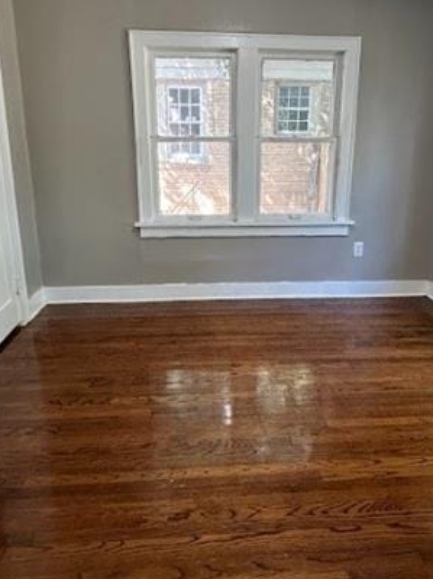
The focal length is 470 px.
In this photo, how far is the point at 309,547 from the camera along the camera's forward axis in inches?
66.2

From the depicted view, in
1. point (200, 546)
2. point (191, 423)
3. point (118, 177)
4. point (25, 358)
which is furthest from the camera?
point (118, 177)

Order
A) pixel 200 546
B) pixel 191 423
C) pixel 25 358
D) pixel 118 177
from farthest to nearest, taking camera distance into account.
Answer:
pixel 118 177
pixel 25 358
pixel 191 423
pixel 200 546

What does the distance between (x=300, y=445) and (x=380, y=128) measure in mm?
2674

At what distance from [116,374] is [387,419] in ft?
5.02

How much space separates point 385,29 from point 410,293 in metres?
2.18

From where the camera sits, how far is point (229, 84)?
358 centimetres

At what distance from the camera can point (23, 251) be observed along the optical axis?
11.8ft

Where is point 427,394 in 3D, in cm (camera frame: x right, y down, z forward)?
(117, 57, 259)

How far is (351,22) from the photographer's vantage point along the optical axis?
11.3ft

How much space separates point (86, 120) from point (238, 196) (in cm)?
131

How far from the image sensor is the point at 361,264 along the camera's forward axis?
4.06 metres

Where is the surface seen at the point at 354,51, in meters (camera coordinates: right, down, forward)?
(1.06, -1.84, 3.49)

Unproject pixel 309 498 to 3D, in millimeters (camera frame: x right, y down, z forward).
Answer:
(368, 815, 1897)

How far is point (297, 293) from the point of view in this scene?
413 centimetres

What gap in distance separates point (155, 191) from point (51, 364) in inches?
61.7

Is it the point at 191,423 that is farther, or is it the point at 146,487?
the point at 191,423

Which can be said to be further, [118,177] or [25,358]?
[118,177]

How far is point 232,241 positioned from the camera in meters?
3.94

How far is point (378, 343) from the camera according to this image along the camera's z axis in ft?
10.5

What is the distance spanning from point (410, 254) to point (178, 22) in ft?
8.75

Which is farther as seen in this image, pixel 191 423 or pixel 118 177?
pixel 118 177

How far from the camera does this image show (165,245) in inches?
155
